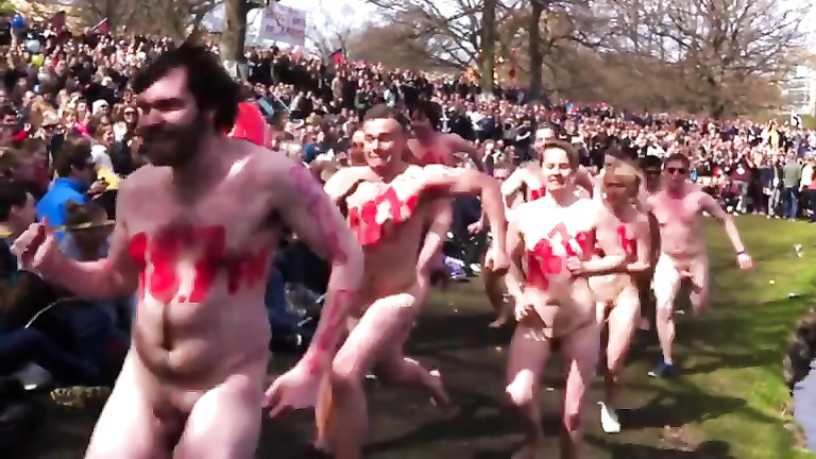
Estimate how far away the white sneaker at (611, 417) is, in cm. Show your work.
Edge pixels: (604, 402), (607, 433)
Physical size parallel to the image plane: about 21.4 cm
Size in pixels = sqrt((607 - 604)^2 + (433 - 402)^2) = 31 px
Focal length: about 1170 px
Depth = focal length * physical size / size in pixels = 1170 * 21.4 / 31 = 807.7 cm
